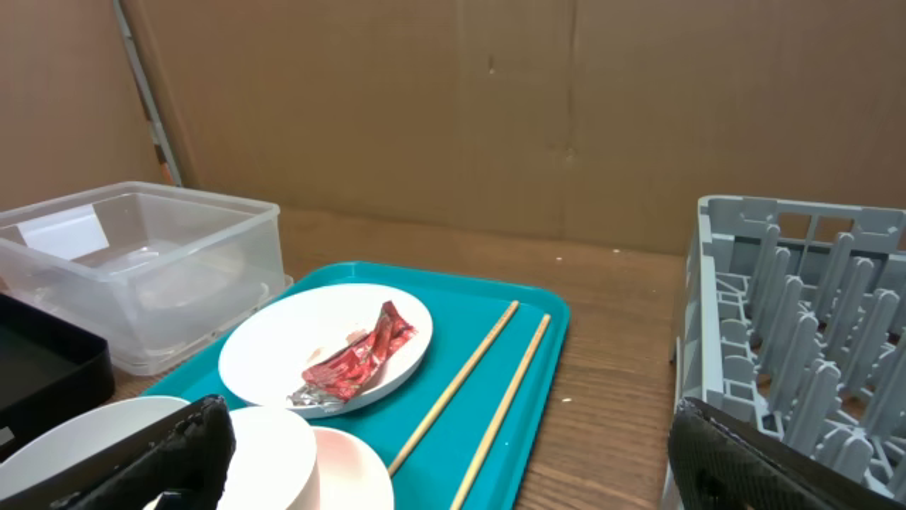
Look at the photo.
**If the robot grabbed at the view's centre and missed the plate at [309, 319], on which side of the plate at [309, 319] did that attempt land, left or right?**
right

**In the camera's view, shifting the gripper which way, left or right, would narrow the sideways gap to the red-and-silver wrapper?**
left

**Someone sees this photo reflected in a mirror. Which half, right or left, should they look at to find the part of the dish rack at [756, 306]?**
left

